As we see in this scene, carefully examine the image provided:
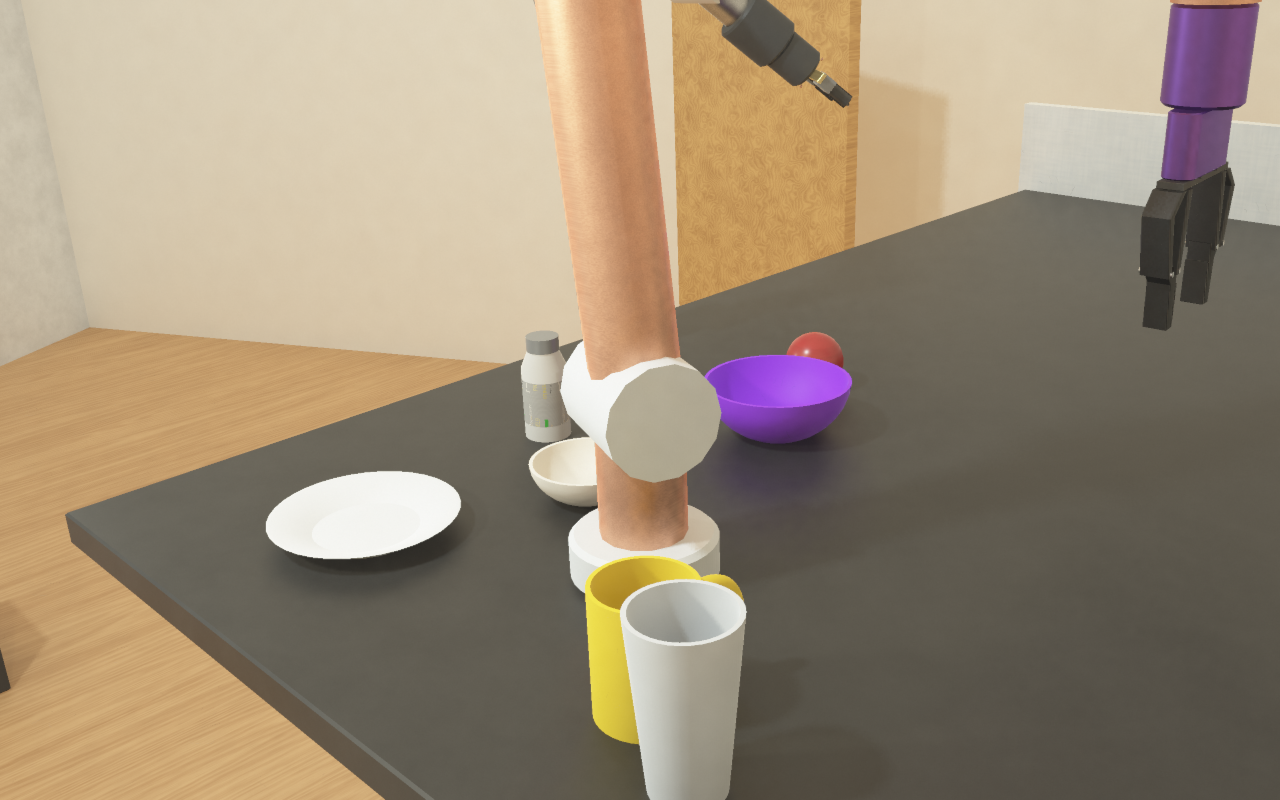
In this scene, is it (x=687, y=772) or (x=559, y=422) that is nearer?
(x=687, y=772)

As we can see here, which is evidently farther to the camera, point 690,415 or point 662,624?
point 690,415

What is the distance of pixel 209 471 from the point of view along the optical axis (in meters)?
1.111

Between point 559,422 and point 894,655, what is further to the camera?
point 559,422

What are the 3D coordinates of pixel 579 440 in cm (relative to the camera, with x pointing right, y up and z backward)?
(-5.2, -3.5, -106.9)

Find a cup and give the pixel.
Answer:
[685, 684]

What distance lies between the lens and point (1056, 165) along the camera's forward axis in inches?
77.66

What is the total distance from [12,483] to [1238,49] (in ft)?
9.694

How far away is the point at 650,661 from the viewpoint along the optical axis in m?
0.632

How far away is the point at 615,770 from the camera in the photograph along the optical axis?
70.8 cm

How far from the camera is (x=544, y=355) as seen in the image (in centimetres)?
112.0

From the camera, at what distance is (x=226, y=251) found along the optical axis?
3926 millimetres

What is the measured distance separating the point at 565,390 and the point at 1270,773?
0.492m

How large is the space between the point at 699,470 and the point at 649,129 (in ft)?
1.245

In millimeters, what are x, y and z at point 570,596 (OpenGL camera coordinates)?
(-49, -140, -888)

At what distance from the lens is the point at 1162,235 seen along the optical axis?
951mm

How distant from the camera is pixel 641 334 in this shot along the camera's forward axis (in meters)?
0.814

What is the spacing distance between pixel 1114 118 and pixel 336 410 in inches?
88.21

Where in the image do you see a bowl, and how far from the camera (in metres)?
[779, 389], 1.189 metres
